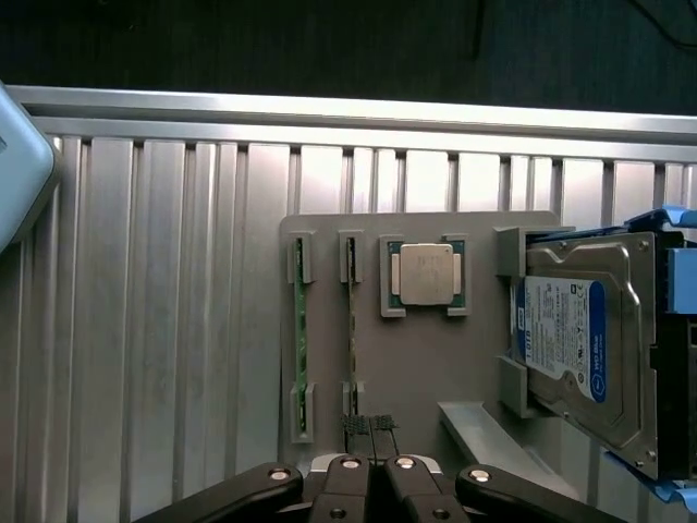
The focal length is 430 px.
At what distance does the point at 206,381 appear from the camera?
32.1 centimetres

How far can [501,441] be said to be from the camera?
25.2 centimetres

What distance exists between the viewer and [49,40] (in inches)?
45.89

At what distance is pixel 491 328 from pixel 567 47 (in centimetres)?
123.8

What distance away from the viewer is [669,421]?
6.66 inches

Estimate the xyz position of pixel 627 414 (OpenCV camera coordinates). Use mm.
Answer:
(122, 65, 185)

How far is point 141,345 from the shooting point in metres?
0.321

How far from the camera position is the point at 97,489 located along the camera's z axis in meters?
0.320

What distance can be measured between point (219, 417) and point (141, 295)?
109mm

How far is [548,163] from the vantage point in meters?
0.326

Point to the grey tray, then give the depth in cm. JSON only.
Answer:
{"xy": [436, 372], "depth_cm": 31.6}

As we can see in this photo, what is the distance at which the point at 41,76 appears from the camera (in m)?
1.157

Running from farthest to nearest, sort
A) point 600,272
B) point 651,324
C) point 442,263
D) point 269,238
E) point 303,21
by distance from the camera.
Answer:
1. point 303,21
2. point 269,238
3. point 442,263
4. point 600,272
5. point 651,324

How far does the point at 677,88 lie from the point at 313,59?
105.2 centimetres

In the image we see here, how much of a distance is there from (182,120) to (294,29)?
102.1cm

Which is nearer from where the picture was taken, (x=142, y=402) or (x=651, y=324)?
(x=651, y=324)

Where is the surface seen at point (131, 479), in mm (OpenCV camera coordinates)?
(-163, 161, 320)

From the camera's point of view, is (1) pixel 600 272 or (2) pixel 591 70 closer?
(1) pixel 600 272
